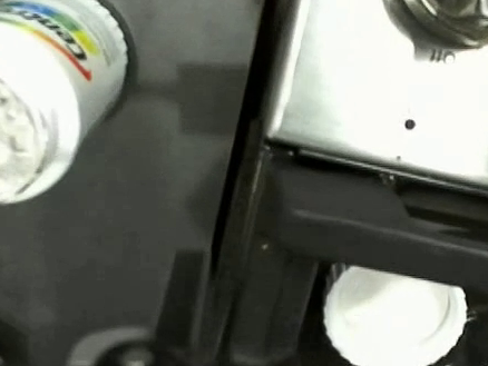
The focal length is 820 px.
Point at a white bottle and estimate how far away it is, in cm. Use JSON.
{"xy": [8, 81], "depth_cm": 21.7}
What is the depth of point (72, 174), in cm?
33.5
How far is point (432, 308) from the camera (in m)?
0.290
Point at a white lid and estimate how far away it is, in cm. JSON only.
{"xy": [394, 315], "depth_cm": 29.2}
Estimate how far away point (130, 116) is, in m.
0.325
